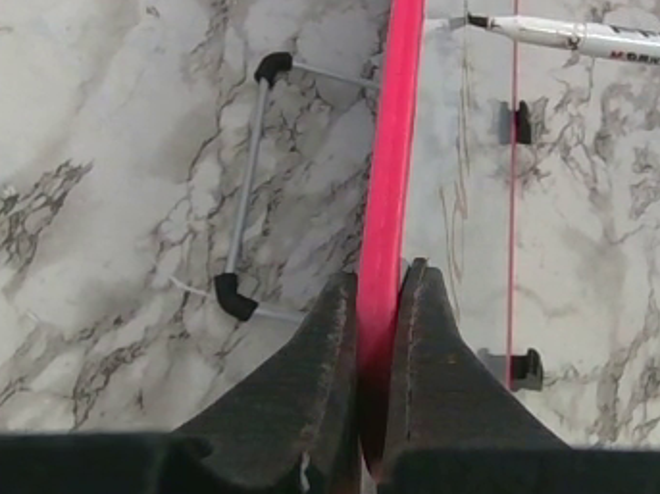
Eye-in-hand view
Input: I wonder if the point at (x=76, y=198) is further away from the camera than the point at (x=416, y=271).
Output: Yes
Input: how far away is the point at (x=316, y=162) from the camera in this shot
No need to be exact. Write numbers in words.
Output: Forty-six centimetres
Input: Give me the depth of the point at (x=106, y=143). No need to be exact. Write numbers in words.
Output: Forty-one centimetres
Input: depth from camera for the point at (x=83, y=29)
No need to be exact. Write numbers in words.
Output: Forty-three centimetres
